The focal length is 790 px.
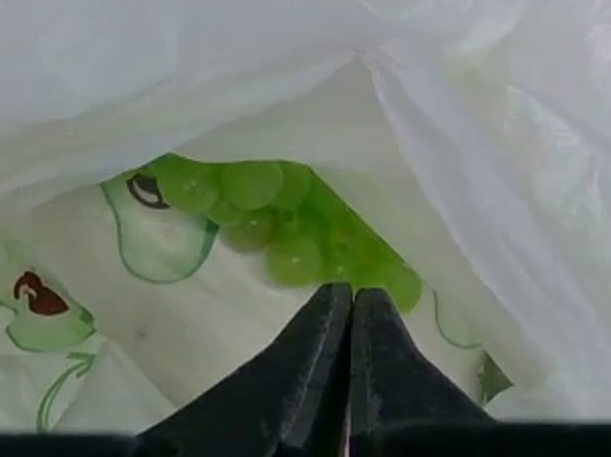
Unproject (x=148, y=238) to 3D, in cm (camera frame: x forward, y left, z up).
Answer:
(26.0, 5.0, -0.3)

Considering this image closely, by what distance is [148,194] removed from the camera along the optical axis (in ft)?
0.849

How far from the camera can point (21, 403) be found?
9.65 inches

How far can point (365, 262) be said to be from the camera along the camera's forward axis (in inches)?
10.62

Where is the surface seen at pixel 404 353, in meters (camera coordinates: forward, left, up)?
(0.106, -0.014, -0.017)

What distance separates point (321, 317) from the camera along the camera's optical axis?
0.407ft

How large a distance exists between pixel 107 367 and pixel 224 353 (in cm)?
3.7

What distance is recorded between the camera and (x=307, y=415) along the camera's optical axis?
0.086m

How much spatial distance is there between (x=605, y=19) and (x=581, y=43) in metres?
0.016

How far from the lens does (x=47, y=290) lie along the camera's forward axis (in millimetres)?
254

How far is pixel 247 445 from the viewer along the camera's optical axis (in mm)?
77

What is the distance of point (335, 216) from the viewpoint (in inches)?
10.50

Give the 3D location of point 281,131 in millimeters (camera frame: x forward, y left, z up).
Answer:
(225, 6, 28)

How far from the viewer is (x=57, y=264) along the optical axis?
10.12 inches
